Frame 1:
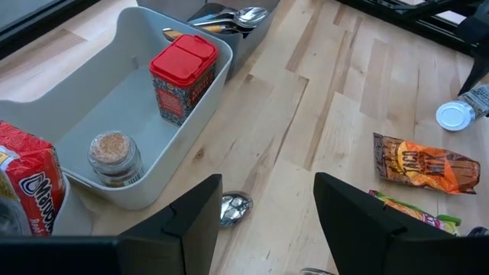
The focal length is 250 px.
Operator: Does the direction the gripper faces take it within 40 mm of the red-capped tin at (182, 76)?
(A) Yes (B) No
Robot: (B) No
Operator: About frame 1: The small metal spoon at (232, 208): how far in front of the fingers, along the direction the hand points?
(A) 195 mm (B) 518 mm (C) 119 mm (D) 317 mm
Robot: (C) 119 mm
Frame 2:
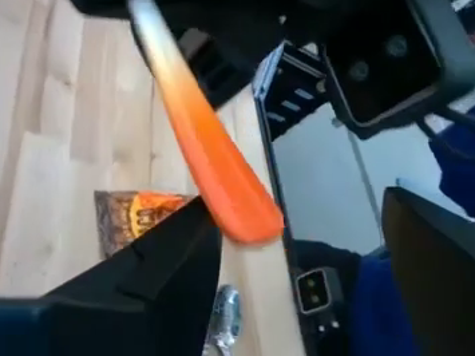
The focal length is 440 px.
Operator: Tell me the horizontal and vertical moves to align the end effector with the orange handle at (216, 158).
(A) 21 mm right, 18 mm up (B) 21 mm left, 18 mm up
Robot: (B) 21 mm left, 18 mm up
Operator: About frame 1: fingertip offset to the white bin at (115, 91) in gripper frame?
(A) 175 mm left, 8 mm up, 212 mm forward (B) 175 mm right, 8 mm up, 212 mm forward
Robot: (A) 175 mm left, 8 mm up, 212 mm forward
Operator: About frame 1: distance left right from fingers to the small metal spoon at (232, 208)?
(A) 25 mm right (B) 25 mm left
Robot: (B) 25 mm left
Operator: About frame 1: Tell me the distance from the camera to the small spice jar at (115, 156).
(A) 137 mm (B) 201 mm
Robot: (B) 201 mm
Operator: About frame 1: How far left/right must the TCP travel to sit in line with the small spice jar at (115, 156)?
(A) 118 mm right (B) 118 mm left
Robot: (B) 118 mm left
